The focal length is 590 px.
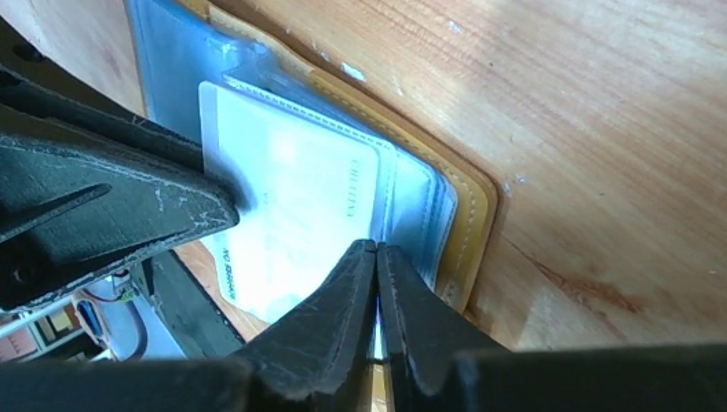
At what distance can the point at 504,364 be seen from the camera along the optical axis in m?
0.04

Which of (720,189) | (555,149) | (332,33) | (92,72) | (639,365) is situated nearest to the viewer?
(639,365)

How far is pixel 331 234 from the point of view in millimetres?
160

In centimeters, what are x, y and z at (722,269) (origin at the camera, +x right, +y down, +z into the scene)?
(5.6, 1.0, 9.0)

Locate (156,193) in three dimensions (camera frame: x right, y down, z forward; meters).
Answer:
(-0.057, -0.004, 0.166)

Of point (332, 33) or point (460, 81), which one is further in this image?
point (332, 33)

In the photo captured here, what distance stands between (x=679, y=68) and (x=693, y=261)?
1.26 inches

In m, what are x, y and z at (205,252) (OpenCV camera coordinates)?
(-0.082, 0.024, 0.314)

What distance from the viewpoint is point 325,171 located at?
14.9 cm

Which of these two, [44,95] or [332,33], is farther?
[44,95]

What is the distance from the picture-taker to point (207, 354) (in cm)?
39.0

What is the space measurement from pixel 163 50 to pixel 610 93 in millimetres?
148

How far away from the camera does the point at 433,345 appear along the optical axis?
0.08 metres

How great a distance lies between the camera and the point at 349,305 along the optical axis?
9.8 cm

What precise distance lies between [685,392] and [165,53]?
18.8 cm

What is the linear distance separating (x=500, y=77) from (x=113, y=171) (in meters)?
0.11

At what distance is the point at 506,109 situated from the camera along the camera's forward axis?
110 millimetres

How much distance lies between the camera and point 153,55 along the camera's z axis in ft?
0.65

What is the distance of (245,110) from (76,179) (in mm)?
54

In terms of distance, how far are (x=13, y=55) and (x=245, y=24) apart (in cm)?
7.3

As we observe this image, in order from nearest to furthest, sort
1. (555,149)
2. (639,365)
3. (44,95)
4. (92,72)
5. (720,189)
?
(639,365) < (720,189) < (555,149) < (44,95) < (92,72)

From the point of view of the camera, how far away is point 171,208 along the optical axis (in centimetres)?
16.8

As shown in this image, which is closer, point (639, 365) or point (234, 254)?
point (639, 365)
